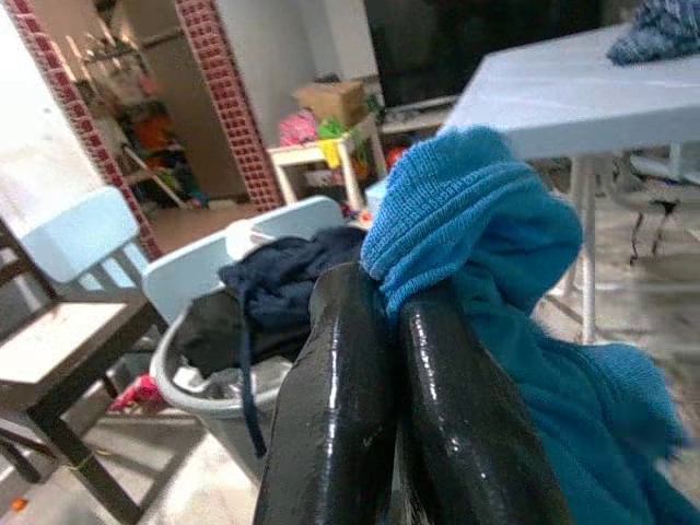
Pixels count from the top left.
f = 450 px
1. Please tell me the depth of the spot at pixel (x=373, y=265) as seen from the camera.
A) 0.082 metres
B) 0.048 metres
A) 0.082 metres
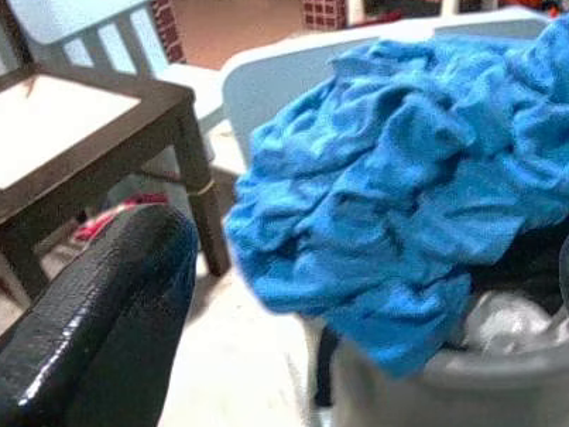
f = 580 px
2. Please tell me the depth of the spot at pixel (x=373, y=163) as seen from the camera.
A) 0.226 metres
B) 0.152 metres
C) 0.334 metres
C) 0.334 metres
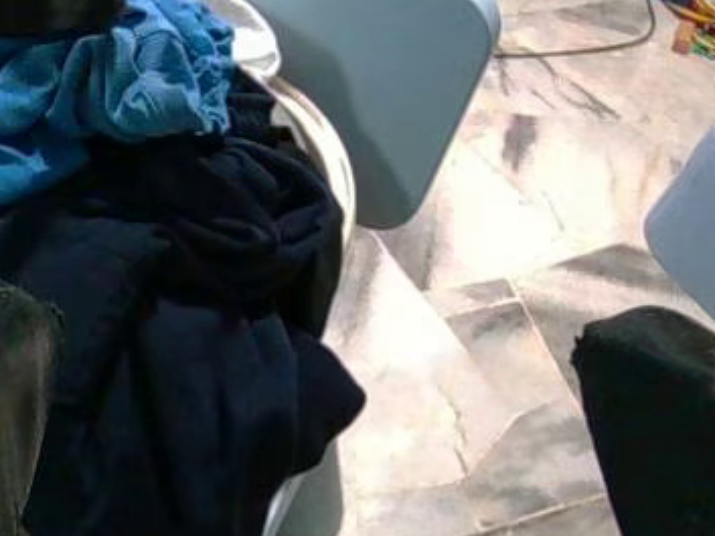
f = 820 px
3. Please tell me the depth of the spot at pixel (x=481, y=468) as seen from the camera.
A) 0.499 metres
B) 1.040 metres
B) 1.040 metres
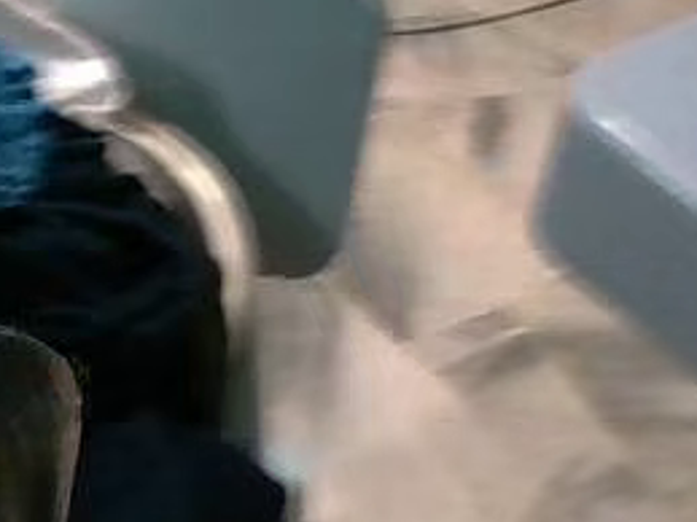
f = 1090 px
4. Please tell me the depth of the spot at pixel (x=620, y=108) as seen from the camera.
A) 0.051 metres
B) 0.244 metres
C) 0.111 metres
B) 0.244 metres
